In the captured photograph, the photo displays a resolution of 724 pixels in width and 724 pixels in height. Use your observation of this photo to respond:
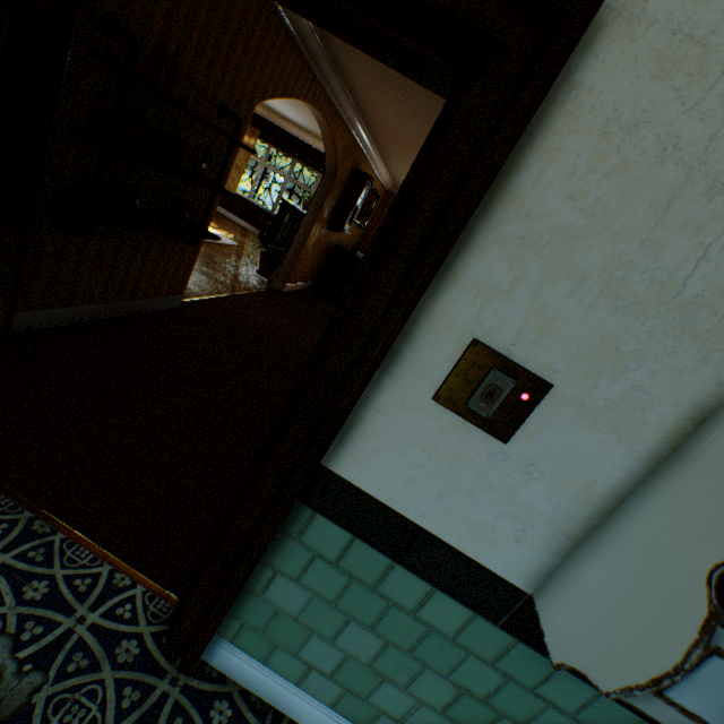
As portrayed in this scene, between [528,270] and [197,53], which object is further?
[197,53]

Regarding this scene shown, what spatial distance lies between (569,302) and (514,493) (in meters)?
0.58

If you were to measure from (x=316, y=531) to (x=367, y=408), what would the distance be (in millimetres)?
506

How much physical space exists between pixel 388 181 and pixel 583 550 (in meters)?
10.1

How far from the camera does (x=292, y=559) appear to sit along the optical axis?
1.32 meters

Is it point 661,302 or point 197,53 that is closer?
point 661,302

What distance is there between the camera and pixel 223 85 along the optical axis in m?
3.06

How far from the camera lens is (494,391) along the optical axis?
102 cm

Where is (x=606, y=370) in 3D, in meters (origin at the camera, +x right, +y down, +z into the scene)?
(0.65, 0.02, 0.96)

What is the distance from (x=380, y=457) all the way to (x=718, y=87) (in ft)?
3.95

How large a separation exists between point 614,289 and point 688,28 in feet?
1.79

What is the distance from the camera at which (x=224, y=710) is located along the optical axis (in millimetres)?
1432

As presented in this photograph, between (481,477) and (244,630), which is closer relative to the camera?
(481,477)

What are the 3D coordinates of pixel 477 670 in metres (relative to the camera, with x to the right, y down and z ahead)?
(0.41, 1.10, 1.29)

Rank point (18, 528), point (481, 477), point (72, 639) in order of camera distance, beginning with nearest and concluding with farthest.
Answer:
point (481, 477), point (72, 639), point (18, 528)

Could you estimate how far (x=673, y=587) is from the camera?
79 centimetres

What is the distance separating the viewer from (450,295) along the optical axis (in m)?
0.99

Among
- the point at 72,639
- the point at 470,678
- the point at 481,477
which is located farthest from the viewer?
the point at 72,639

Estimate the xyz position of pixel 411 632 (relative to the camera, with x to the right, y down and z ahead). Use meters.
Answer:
(0.18, 0.98, 1.30)

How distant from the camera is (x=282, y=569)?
4.42 ft

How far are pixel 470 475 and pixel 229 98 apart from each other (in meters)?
3.71

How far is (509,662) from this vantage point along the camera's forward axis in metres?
1.25

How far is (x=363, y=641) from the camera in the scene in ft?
4.45
